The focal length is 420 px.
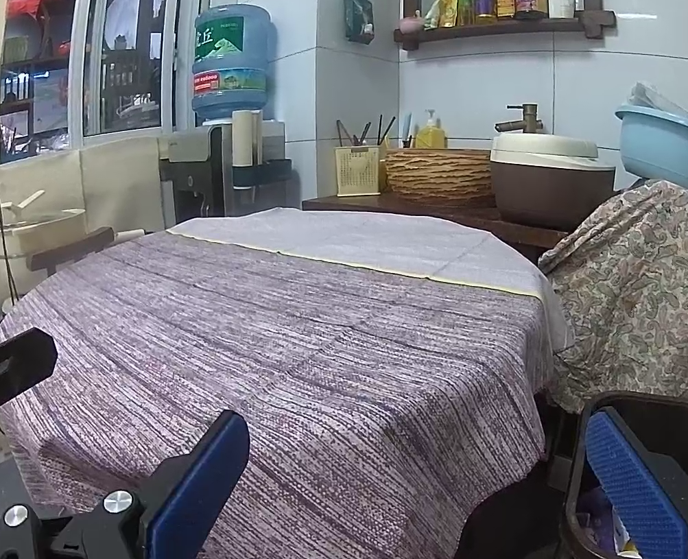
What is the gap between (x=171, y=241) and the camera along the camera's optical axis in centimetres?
77.7

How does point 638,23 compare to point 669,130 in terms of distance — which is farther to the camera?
point 638,23

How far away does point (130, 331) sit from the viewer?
40.1 cm

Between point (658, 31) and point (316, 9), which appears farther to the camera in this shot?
point (316, 9)

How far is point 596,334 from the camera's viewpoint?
70.3 cm

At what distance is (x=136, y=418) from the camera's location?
0.855ft

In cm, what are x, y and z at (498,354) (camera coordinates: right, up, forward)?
(12.3, -6.1, 32.1)

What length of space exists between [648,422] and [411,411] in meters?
0.43

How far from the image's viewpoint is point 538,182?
729 millimetres

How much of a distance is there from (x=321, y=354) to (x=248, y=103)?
116.7cm

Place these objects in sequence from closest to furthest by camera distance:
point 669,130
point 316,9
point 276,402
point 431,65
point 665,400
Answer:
point 276,402, point 665,400, point 669,130, point 316,9, point 431,65

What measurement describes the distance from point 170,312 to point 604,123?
1.17 meters

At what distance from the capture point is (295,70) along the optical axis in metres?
1.25

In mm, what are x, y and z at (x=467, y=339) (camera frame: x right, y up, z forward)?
(105, -51, 348)

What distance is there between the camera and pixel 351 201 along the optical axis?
3.870 feet

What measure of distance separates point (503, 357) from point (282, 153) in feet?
3.91

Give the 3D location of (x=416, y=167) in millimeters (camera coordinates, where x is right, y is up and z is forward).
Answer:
(169, 271, 988)

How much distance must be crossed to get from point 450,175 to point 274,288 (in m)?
0.61

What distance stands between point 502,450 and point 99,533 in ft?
1.00

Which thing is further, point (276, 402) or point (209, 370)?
point (209, 370)

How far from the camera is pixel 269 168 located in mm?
1237

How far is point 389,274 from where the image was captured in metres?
0.53

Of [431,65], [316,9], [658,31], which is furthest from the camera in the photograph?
[431,65]
